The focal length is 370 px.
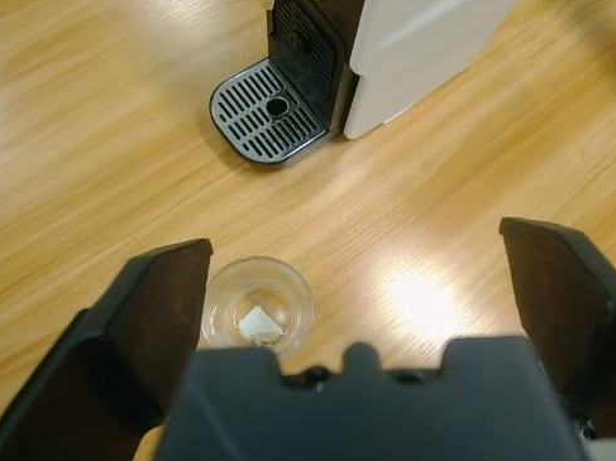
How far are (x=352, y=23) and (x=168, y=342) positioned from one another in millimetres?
204

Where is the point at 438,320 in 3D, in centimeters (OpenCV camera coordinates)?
(11.8, 8.1, 32.5)

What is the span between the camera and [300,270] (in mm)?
326

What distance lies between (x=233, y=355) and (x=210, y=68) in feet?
1.176

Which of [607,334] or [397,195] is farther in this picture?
[397,195]

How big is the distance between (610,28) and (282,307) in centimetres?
51.4

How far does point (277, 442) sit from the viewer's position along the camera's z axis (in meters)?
0.047

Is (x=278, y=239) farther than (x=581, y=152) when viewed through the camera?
No

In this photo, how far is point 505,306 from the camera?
33.4 cm

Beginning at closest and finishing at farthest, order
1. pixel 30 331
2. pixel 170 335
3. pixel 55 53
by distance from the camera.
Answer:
pixel 170 335
pixel 30 331
pixel 55 53

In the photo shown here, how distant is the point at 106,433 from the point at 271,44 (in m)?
0.314

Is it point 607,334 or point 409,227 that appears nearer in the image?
point 607,334

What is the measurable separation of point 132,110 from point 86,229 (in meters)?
0.109

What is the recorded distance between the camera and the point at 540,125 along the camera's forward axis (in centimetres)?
39.1

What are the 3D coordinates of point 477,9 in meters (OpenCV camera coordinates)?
(0.126, -0.164, 0.283)

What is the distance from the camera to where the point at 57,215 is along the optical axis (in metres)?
0.322

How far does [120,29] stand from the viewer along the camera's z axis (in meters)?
0.371

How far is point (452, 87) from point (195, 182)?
27.3 cm

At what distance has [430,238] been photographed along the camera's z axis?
0.345 meters

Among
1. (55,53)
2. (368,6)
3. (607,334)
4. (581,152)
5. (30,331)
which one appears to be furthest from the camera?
(581,152)

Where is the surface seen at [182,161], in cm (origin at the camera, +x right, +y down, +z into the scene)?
(-10.6, -5.8, 34.4)

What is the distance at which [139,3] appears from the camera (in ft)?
1.246

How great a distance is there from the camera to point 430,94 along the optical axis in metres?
0.387
